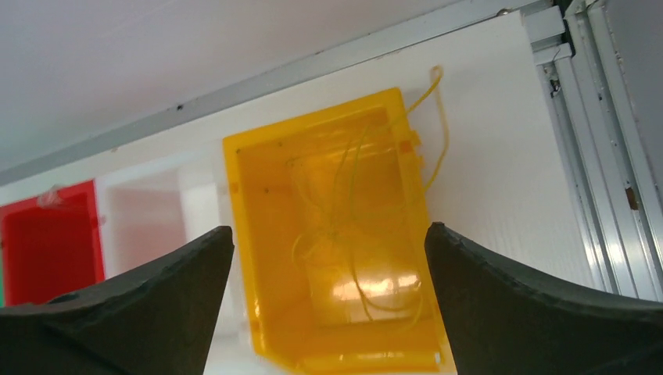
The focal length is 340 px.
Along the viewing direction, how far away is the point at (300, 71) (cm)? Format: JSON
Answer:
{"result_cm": 30.5}
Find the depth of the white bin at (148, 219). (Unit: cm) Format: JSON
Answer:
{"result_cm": 28.8}
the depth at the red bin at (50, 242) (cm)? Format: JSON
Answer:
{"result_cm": 31.9}
